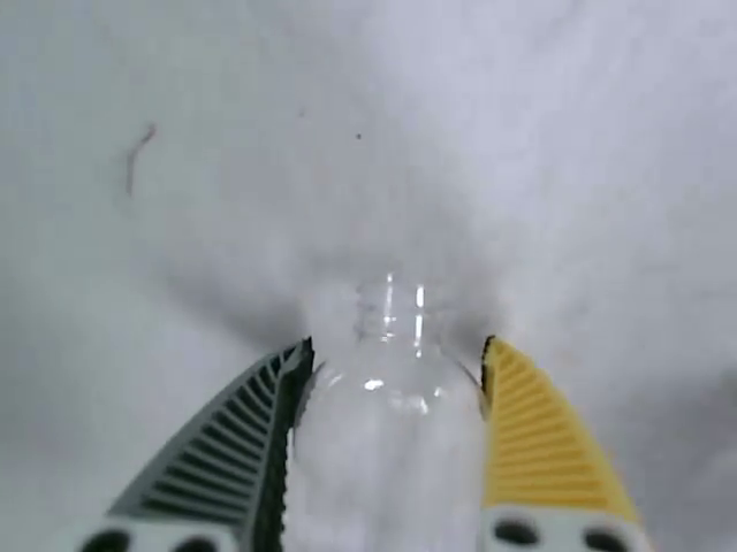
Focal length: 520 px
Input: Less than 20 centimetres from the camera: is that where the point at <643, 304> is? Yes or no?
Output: yes
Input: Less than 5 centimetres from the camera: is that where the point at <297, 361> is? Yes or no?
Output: no
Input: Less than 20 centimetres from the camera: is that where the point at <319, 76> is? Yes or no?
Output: yes
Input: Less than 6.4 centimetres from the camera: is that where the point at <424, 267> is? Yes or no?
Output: no
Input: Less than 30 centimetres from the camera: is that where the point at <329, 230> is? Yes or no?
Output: yes
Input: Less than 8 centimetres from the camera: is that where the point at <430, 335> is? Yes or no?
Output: no
